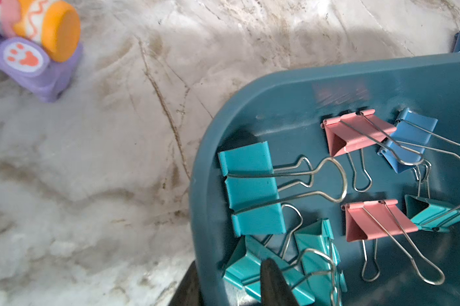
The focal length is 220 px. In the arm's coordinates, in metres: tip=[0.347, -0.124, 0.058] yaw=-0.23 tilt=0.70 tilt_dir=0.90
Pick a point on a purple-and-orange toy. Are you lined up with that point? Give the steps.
Purple-and-orange toy: at (26, 41)
Where the gripper would land if lowered vertically: (215, 245)
Gap right in the picture ≈ -0.085 m
Gap up in the picture ≈ 0.088 m
Picture right, in the arm's axes = (cos(yaw), sin(yaw)) = (cos(-0.23), sin(-0.23)) = (0.974, -0.228)
Picture up, in the arm's axes = (-sin(yaw), cos(yaw)) = (0.228, 0.974)
Move = gap right × picture right + gap up × picture up = -0.085 × (0.974, -0.228) + 0.088 × (0.228, 0.974) = (-0.063, 0.105) m
New position = tip + move = (0.347, -0.124) + (-0.063, 0.105) = (0.284, -0.019) m
Distance to move = √((-0.063)² + 0.105²) = 0.122 m
Lined up (within 0.02 m)? 0.122 ≥ 0.02, so no
